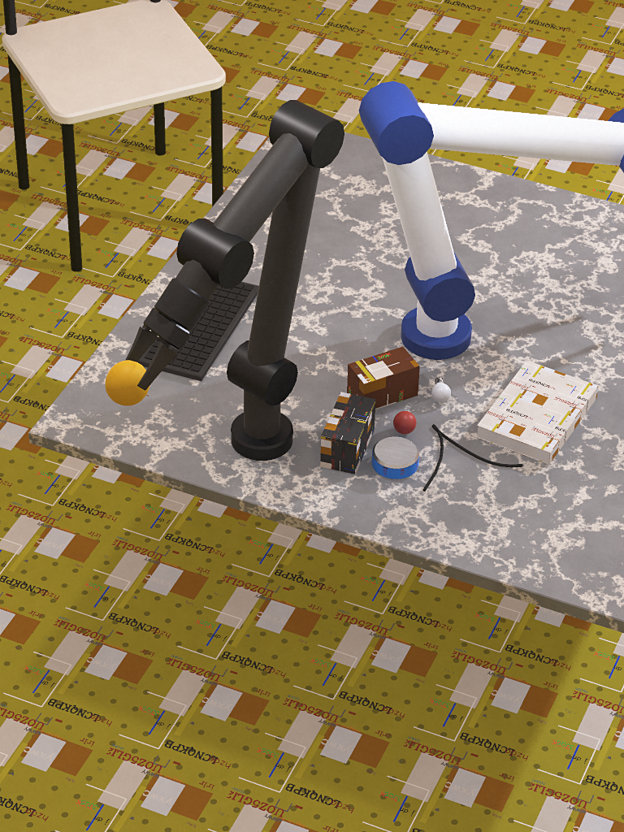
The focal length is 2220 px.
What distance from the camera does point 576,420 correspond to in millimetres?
4104

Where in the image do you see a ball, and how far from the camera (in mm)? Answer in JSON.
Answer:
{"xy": [405, 422], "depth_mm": 4065}

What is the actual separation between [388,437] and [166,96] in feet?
5.016

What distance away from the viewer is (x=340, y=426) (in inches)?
157.17

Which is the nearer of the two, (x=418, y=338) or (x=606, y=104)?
(x=418, y=338)

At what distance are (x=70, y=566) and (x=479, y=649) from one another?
883 mm

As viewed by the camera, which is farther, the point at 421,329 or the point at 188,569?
the point at 188,569

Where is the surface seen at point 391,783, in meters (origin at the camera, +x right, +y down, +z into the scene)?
(0.152, 0.707, 4.272)

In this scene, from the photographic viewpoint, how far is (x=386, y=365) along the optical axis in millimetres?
4128

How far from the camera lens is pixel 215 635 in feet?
14.947

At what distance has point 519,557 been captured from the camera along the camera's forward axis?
3.857 metres

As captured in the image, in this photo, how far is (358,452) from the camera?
3.996m

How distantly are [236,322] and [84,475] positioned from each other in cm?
76.4

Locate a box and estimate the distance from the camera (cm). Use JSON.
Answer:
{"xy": [384, 377], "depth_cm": 410.3}

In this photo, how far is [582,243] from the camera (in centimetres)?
454.7

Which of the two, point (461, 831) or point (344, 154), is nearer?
point (461, 831)

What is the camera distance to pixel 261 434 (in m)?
4.018

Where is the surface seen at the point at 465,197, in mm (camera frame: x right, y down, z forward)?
(322, -460, 4662)

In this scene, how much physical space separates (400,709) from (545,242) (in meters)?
0.996
